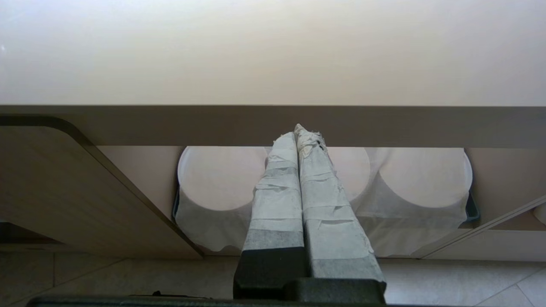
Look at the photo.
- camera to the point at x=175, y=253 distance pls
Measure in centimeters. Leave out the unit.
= 94.1
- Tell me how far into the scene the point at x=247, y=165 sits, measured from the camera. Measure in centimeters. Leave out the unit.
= 72.7
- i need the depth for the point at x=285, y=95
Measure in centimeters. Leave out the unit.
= 30.0
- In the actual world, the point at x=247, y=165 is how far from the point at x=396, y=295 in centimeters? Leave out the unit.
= 72.7
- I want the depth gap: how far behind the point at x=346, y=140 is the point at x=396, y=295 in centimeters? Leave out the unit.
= 59.6
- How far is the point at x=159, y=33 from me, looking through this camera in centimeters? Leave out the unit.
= 35.8
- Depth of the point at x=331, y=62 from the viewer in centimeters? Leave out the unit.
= 32.9
